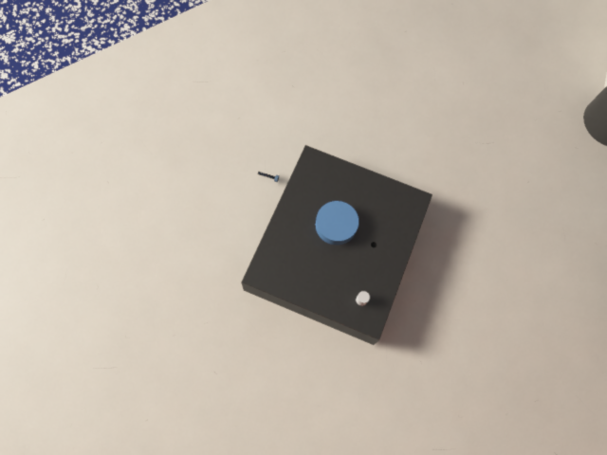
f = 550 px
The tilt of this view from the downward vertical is 19 degrees.
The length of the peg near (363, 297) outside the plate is 0.010 meters.
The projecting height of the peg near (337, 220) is 0.010 meters.
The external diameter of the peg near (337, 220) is 0.030 meters.
